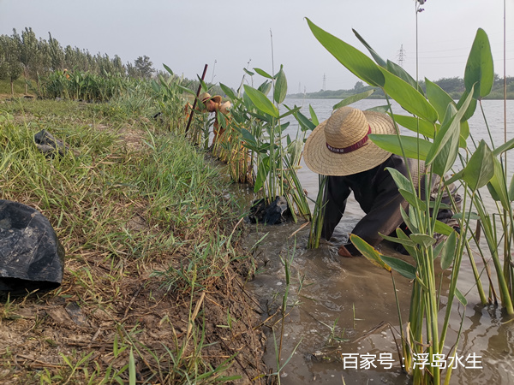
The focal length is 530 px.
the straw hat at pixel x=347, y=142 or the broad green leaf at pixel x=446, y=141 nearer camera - The broad green leaf.
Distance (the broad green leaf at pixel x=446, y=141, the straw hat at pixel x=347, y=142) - 85 cm.
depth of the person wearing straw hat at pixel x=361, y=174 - 249 cm.
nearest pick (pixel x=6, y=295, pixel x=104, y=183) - Pixel x=6, y=295.
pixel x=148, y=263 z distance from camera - 197 cm.
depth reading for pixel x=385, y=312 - 208 cm.
